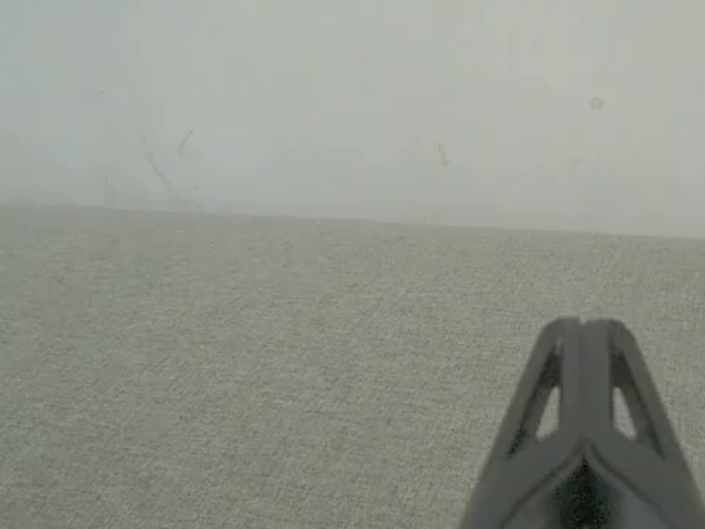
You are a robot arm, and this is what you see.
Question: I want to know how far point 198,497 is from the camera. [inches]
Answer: 11.8 in

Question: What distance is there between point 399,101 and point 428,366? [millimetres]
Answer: 306 mm

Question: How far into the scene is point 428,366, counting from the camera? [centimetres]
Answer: 34.0 cm

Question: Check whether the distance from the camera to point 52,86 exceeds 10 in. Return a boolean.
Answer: True

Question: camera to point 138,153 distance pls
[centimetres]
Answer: 73.4 cm

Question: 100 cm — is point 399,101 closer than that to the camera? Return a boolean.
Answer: True

